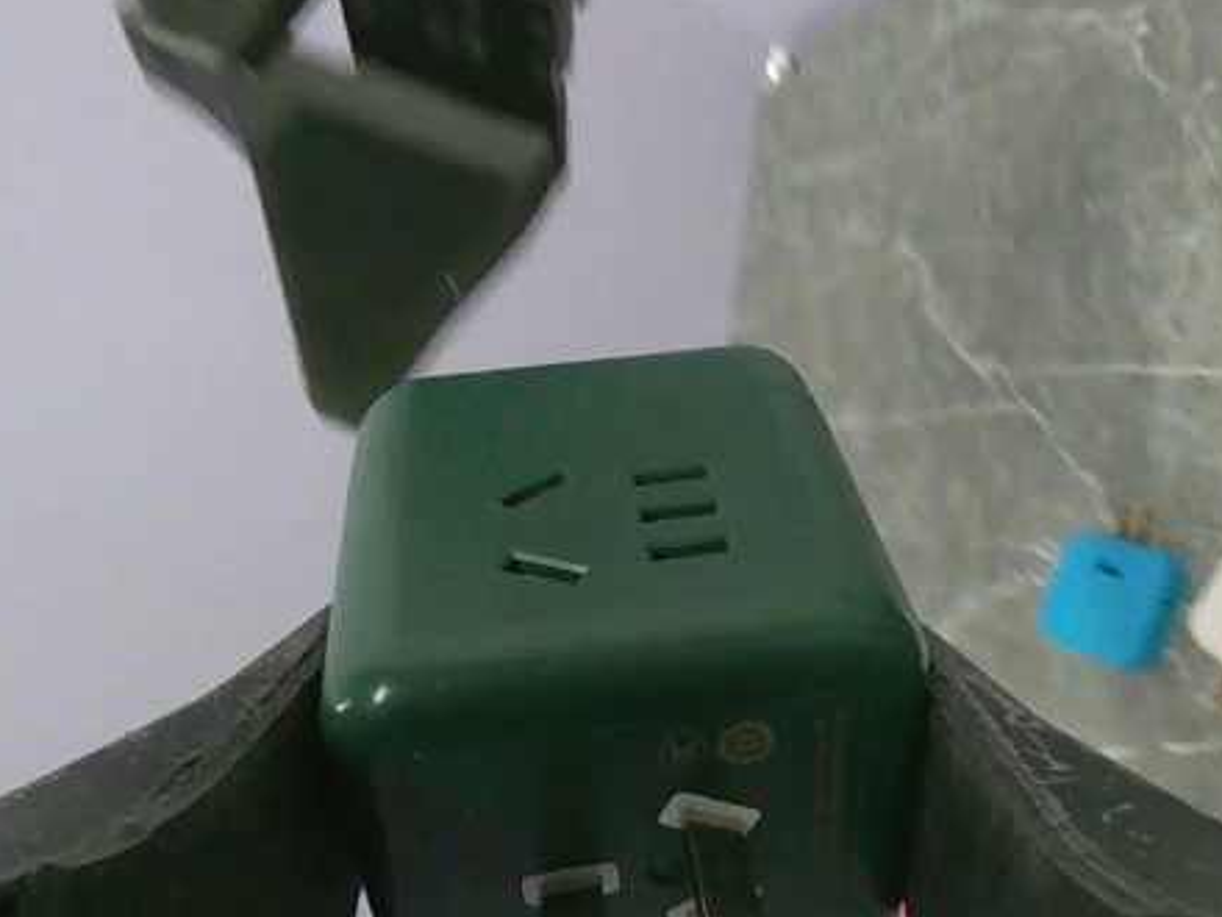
Q: To slide the blue plug horizontally in the image until it touches the dark green adapter, which way does the blue plug move, right or left?
A: Left.
Q: To bring the dark green adapter toward the blue plug, should the gripper drag it leftward in the image?
A: No.
Q: If the true camera distance of the dark green adapter were mistakenly recorded as the distance of the blue plug, would the recorded value for the blue plug be too low or too high?
A: Too low.
